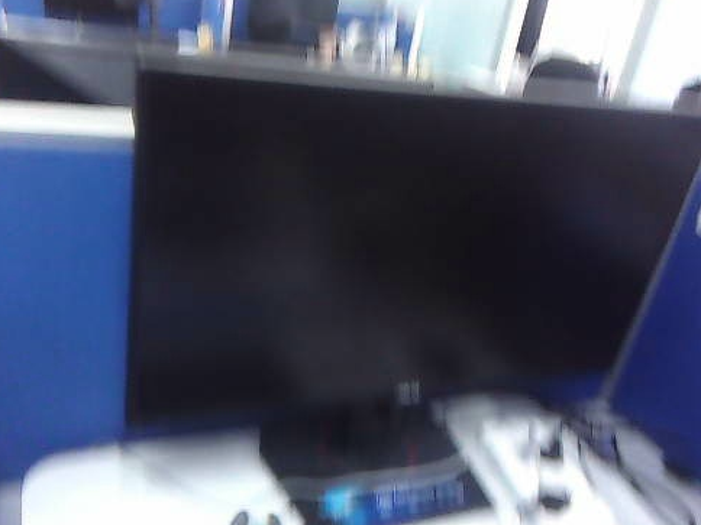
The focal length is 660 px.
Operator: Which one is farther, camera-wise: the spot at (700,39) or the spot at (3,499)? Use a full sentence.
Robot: Depth comparison of the spot at (700,39) and the spot at (3,499): the farther is the spot at (700,39).
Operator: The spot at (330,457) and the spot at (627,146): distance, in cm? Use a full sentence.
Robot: The distance of the spot at (330,457) from the spot at (627,146) is about 49.6 cm.
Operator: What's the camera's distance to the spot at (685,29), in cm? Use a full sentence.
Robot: The camera's distance to the spot at (685,29) comes out to 315.3 cm.
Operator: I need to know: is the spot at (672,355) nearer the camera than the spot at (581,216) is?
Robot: No.
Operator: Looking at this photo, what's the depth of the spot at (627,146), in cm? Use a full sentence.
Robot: Measured from the camera, the spot at (627,146) is 68.8 cm away.
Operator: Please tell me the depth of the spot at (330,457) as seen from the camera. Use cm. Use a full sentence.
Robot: Relative to the camera, the spot at (330,457) sits at a depth of 82.8 cm.
